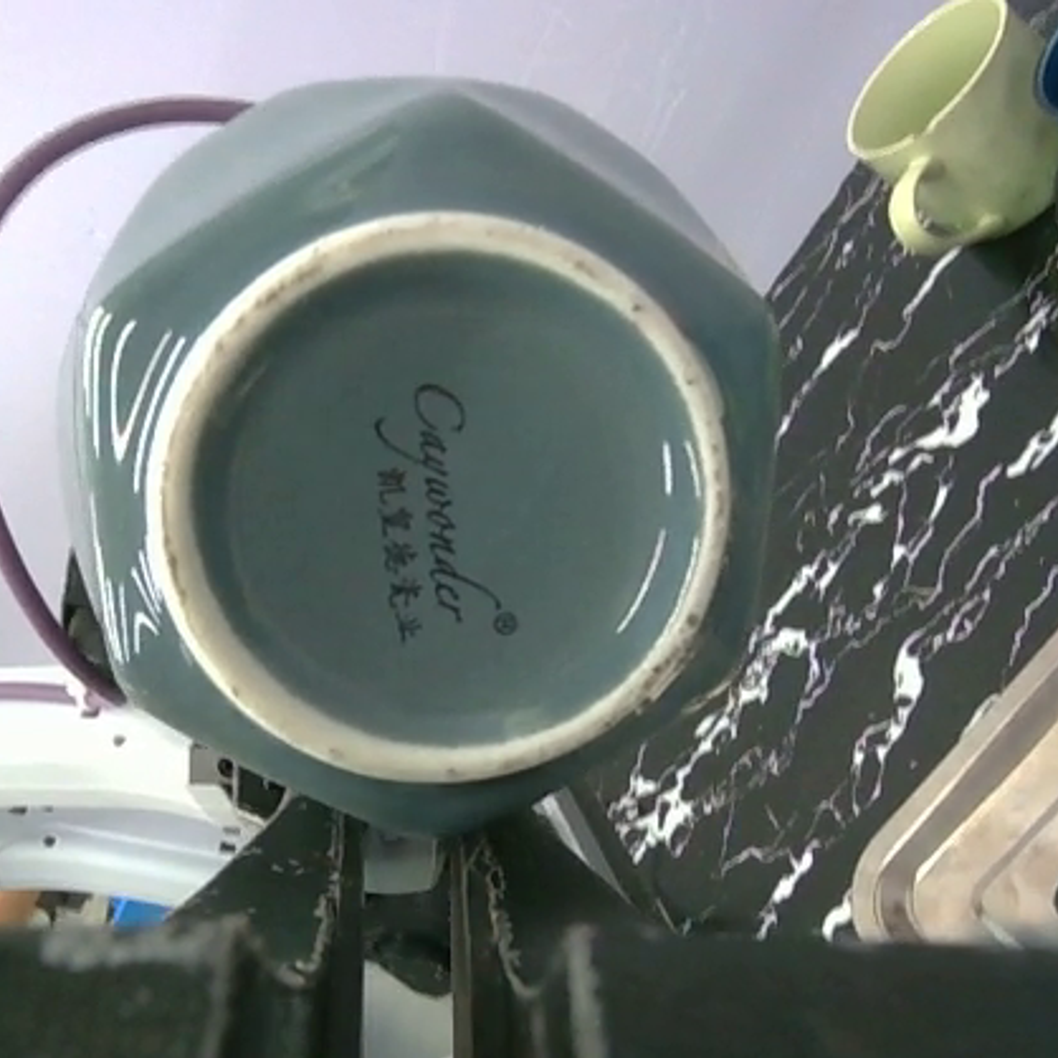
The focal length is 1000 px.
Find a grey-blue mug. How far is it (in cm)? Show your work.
Pixel: (421, 403)
Edge pixels: (369, 818), (459, 82)
Size in pixels = sqrt((459 - 369)^2 + (818 - 82)^2) = 741 px
True size ≈ 6.5 cm
Depth = focal length * true size / size in pixels = 1000 * 6.5 / 741 = 8.8 cm
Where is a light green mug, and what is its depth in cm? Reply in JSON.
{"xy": [950, 125], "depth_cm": 46.5}
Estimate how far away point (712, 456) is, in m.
0.082
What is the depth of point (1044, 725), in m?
0.387
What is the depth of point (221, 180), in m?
0.085
